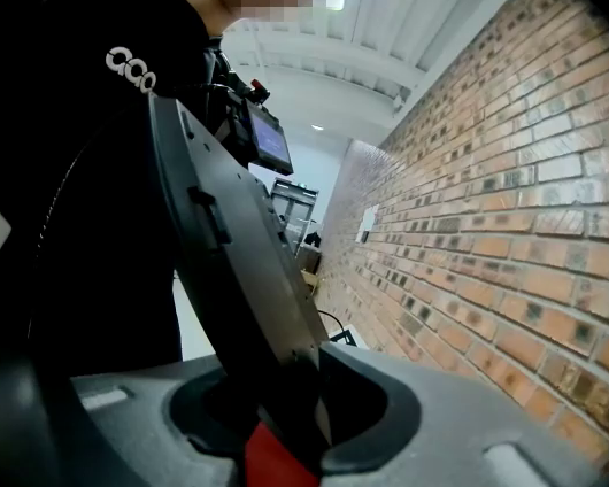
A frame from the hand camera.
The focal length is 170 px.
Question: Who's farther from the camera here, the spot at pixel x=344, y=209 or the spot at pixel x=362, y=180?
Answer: Farther: the spot at pixel x=344, y=209

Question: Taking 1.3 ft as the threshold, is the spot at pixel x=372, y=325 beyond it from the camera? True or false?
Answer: True

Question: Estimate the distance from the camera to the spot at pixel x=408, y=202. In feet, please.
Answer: 2.7 ft.

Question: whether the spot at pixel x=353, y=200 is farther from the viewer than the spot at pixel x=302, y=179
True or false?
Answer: False

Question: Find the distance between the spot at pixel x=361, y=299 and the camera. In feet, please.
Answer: Roughly 3.3 ft.

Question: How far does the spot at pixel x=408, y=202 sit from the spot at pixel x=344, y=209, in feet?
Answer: About 6.1 ft, straight-line.

